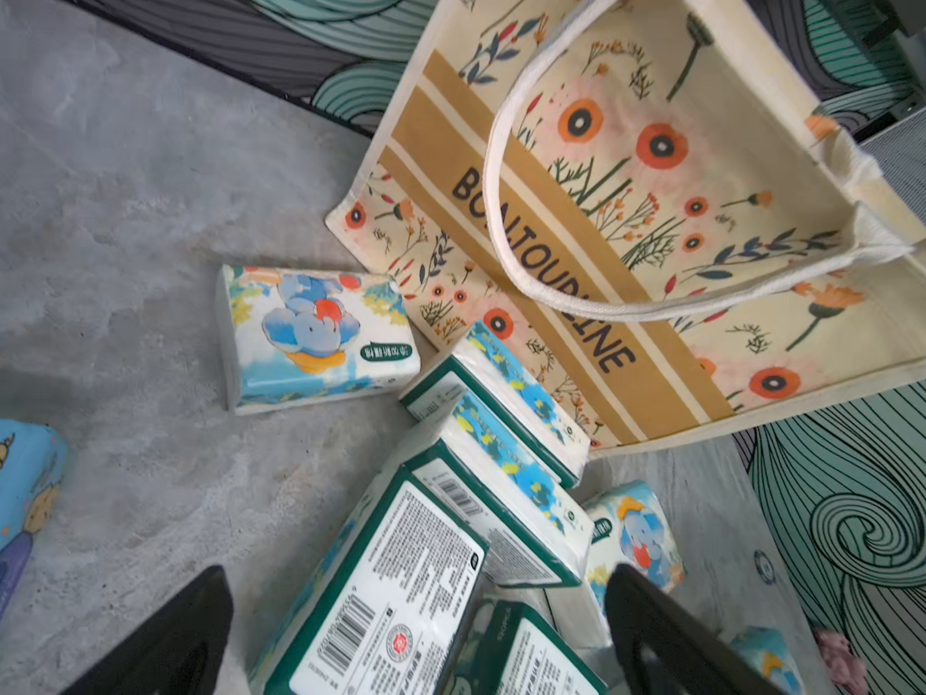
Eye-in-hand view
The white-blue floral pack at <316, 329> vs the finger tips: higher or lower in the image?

Higher

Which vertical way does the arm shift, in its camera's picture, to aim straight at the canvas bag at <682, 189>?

Up

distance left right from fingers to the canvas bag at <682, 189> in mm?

Right: 171 mm

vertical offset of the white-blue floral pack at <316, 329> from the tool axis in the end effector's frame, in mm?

Down: 24 mm

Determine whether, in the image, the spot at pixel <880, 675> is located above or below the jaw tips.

Below

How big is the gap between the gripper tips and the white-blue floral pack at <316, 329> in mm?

Roughly 212 mm

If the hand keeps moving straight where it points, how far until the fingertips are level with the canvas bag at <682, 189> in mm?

Roughly 208 mm

